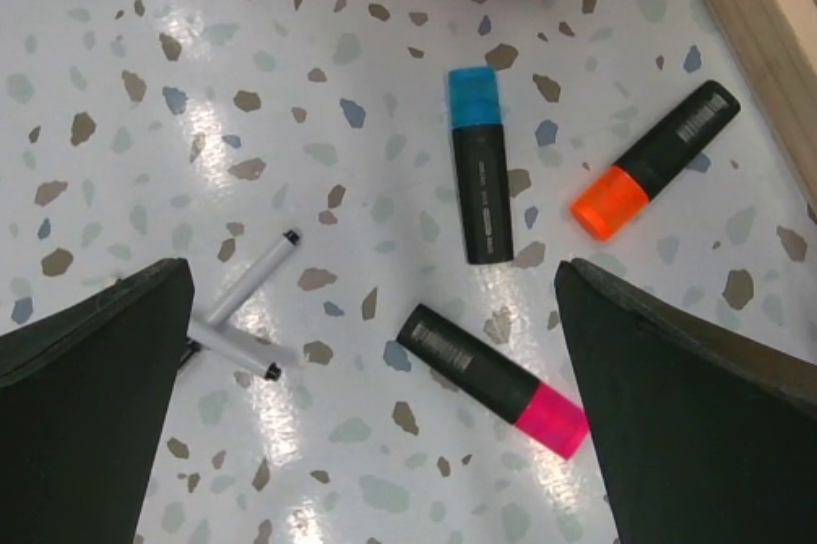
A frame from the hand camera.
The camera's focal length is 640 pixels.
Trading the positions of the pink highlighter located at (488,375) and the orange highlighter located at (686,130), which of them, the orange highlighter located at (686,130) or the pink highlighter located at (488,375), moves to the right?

The pink highlighter

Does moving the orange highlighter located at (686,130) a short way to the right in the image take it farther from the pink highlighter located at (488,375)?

Yes

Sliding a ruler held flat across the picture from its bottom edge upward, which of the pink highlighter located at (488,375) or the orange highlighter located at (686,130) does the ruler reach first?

The pink highlighter

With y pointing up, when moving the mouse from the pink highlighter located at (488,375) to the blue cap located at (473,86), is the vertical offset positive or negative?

Positive

